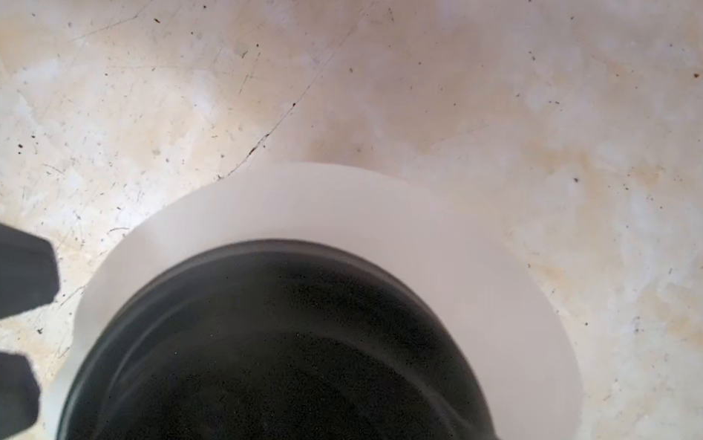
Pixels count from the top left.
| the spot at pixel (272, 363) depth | 8.5 cm |
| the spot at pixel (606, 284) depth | 31.0 cm |
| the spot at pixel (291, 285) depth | 9.4 cm |
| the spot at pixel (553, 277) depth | 30.4 cm |
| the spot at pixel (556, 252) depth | 30.3 cm |
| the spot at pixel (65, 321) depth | 25.6 cm |
